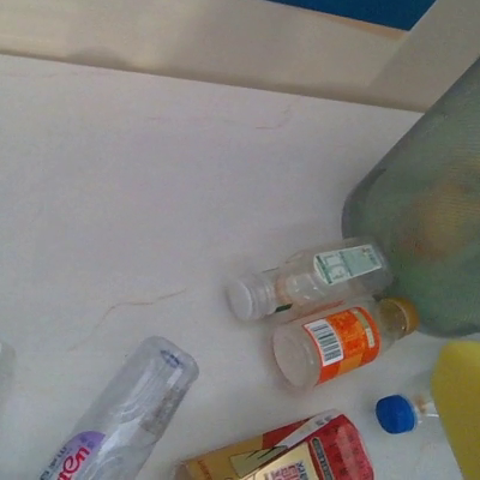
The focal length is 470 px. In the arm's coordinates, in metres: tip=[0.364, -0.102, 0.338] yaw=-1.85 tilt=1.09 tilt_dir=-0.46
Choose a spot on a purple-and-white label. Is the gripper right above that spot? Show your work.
Purple-and-white label: pixel (71, 461)
Going straight down, the gripper lands at: (64, 470)
Gap right in the image ≈ 0.003 m
Gap up in the image ≈ 0.006 m
Image right, in the arm's axes = (cos(yaw), sin(yaw)) = (cos(-1.85), sin(-1.85)) = (-0.276, -0.961)
Image up, in the arm's axes = (-sin(yaw), cos(yaw)) = (0.961, -0.276)
Move = gap right × image right + gap up × image up = 0.003 × (-0.276, -0.961) + 0.006 × (0.961, -0.276) = (0.005, -0.005) m
Goal = tip + move = (0.364, -0.102) + (0.005, -0.005) = (0.369, -0.107) m
Distance to move = √(0.005² + (-0.005)²) = 0.007 m
Lined up (within 0.02 m)? 0.007 < 0.02, so yes
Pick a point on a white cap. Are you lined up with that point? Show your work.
White cap: pixel (252, 293)
Going straight down, the gripper lands at: (64, 470)
Gap right in the image ≈ 0.145 m
Gap up in the image ≈ 0.140 m
Image right, in the arm's axes = (cos(yaw), sin(yaw)) = (cos(-1.85), sin(-1.85)) = (-0.276, -0.961)
Image up, in the arm's axes = (-sin(yaw), cos(yaw)) = (0.961, -0.276)
Move = gap right × image right + gap up × image up = 0.145 × (-0.276, -0.961) + 0.140 × (0.961, -0.276) = (0.095, -0.178) m
Goal = tip + move = (0.364, -0.102) + (0.095, -0.178) = (0.459, -0.280) m
Distance to move = √(0.095² + (-0.178)²) = 0.202 m
Lined up (within 0.02 m)? 0.202 ≥ 0.02, so no
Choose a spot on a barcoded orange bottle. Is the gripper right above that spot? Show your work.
Barcoded orange bottle: pixel (318, 347)
Going straight down, the gripper lands at: (64, 470)
Gap right in the image ≈ 0.193 m
Gap up in the image ≈ 0.092 m
Image right, in the arm's axes = (cos(yaw), sin(yaw)) = (cos(-1.85), sin(-1.85)) = (-0.276, -0.961)
Image up, in the arm's axes = (-sin(yaw), cos(yaw)) = (0.961, -0.276)
Move = gap right × image right + gap up × image up = 0.193 × (-0.276, -0.961) + 0.092 × (0.961, -0.276) = (0.035, -0.211) m
Goal = tip + move = (0.364, -0.102) + (0.035, -0.211) = (0.399, -0.313) m
Distance to move = √(0.035² + (-0.211)²) = 0.214 m
Lined up (within 0.02 m)? 0.214 ≥ 0.02, so no
